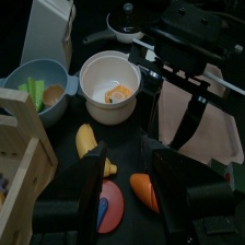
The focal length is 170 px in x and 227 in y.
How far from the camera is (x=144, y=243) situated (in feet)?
0.87

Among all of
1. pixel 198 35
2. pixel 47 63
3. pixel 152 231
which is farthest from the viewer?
pixel 47 63

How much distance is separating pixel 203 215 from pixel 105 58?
0.36 m

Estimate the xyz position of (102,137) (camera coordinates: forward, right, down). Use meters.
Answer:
(0.357, -0.042, 0.023)

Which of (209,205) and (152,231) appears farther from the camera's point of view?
(152,231)

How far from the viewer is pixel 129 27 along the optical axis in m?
0.48

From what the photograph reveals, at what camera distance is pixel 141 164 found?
327 millimetres

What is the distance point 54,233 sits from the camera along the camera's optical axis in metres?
0.06

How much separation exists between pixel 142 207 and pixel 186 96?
231mm

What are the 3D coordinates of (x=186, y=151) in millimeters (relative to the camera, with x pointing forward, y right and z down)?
(344, 128, 44)

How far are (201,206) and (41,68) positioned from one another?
15.66 inches

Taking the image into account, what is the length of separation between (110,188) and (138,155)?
0.08m

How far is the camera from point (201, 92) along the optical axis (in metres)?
0.18

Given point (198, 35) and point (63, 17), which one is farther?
point (63, 17)

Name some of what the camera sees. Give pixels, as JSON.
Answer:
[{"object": "carrot", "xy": [144, 191]}, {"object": "plate", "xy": [215, 131]}, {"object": "white bowl", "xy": [112, 85]}]

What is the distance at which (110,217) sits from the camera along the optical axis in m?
0.28

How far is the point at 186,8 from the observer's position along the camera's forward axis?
148 millimetres

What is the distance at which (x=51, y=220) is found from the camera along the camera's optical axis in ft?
0.20
